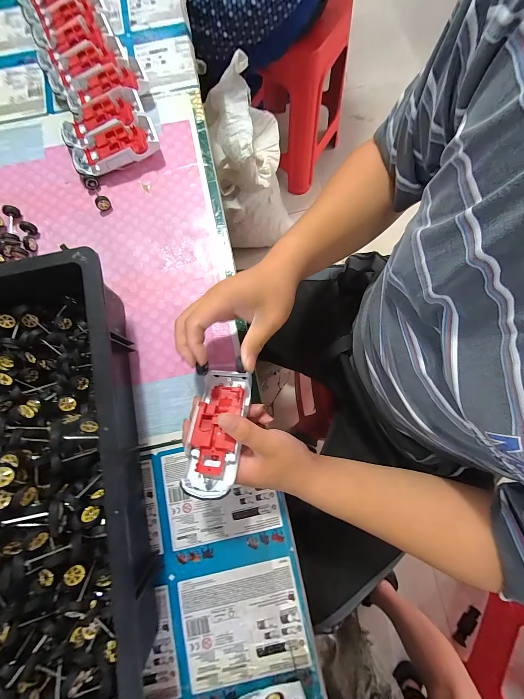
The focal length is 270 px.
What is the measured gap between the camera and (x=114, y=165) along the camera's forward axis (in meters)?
0.395

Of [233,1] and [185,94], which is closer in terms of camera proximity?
[185,94]

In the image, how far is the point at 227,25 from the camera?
2.324ft

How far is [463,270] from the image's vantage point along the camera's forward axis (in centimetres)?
21.1

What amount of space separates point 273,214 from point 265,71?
0.404 metres

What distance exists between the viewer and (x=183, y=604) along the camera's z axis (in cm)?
30.5

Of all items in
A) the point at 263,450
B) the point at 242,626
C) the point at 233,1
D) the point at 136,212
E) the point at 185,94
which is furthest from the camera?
the point at 233,1

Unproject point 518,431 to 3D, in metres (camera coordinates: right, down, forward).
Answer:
(0.190, 0.060, 0.197)

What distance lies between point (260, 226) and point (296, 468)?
900 millimetres

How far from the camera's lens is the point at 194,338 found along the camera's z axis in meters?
0.256

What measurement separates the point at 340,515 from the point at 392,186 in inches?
15.24

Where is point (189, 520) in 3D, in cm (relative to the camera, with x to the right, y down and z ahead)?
(-8.8, 20.8, 32.4)

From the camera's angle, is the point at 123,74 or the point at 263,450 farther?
the point at 123,74

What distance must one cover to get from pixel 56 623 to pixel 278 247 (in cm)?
43.5

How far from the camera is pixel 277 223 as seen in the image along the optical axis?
3.345ft

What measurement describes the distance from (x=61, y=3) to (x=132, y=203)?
1.143 feet

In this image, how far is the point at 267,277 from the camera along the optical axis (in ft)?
0.895

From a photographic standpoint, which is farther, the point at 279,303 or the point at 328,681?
the point at 328,681

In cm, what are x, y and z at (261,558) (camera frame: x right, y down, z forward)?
(-0.1, 24.7, 31.4)

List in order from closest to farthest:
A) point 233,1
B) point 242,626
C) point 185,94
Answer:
point 242,626, point 185,94, point 233,1

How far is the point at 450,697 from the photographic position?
1.661 feet

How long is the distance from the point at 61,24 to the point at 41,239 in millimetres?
351

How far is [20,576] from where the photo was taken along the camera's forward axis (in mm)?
233
